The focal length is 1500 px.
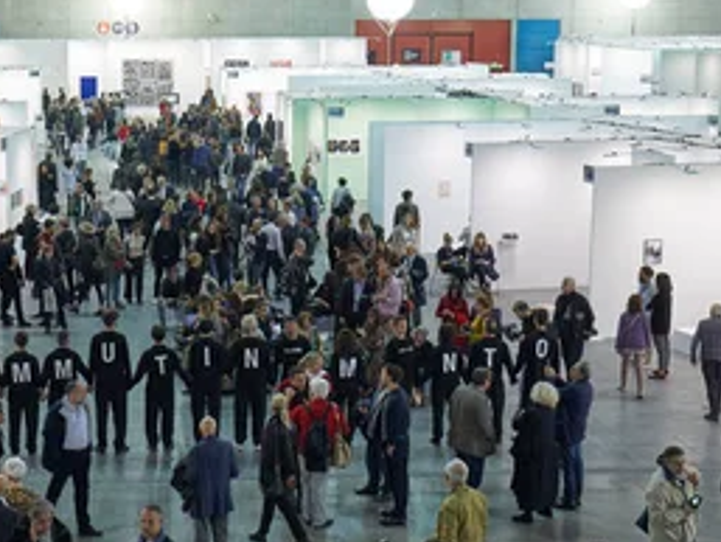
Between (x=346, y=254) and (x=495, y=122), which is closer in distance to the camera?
(x=346, y=254)

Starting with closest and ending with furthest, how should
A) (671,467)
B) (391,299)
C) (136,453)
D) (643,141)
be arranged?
1. (671,467)
2. (136,453)
3. (391,299)
4. (643,141)

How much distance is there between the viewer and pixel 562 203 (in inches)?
819

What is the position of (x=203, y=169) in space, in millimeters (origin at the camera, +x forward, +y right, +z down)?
(26976, -2832, -1824)

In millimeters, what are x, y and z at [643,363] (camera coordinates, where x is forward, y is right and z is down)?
(16605, 3021, 993)

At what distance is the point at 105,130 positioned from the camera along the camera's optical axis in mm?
35726

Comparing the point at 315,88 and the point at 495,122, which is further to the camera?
the point at 315,88

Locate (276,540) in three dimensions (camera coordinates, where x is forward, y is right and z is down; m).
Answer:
(11.00, -0.62, 1.97)

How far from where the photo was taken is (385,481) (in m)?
12.2

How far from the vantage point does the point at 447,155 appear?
2277 cm

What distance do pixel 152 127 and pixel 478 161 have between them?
12.2 metres

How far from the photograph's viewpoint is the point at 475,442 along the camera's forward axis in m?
11.1

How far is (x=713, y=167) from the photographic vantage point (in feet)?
59.7

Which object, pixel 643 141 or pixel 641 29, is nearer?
pixel 643 141

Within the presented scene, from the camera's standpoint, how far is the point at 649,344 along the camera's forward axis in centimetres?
1549

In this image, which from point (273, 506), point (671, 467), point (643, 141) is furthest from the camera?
point (643, 141)

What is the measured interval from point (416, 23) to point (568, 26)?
4.59 m

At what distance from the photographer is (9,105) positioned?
80.6 ft

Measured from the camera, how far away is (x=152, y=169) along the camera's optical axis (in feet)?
86.6

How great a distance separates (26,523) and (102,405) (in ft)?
15.7

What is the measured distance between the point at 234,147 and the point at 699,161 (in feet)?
34.8

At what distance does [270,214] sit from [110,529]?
9562 mm

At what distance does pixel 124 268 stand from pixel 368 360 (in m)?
5.94
